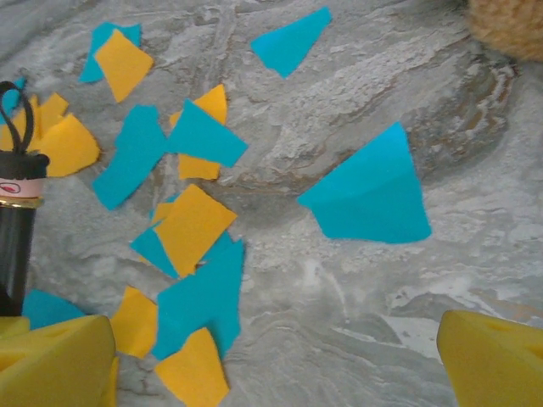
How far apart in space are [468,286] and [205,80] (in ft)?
0.793

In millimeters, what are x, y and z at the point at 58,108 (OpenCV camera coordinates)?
(-218, -97, 333)

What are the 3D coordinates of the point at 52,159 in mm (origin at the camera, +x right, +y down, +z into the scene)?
(-212, -42, 315)

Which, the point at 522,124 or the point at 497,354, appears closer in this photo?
the point at 497,354

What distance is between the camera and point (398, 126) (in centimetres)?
20.5

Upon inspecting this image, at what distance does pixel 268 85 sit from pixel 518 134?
0.167 meters

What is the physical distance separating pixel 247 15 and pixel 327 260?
0.216 meters

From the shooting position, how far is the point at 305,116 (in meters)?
0.237

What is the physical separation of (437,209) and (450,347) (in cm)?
11.7

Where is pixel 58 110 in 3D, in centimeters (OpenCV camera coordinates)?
(-21.7, -9.5, 33.2)

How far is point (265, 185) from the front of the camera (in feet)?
0.769

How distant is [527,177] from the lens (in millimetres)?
182

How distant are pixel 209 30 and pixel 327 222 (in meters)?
0.204

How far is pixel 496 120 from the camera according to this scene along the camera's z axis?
194mm

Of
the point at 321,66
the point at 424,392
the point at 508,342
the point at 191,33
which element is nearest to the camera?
the point at 508,342

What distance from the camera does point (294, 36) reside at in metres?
0.257

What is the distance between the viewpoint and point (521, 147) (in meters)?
0.186

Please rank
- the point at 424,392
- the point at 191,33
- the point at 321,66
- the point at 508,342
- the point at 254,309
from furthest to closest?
1. the point at 191,33
2. the point at 321,66
3. the point at 254,309
4. the point at 424,392
5. the point at 508,342

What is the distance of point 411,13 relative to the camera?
0.229 m

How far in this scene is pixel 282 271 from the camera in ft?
0.707

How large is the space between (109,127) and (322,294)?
0.243 meters

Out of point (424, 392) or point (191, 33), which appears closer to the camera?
point (424, 392)
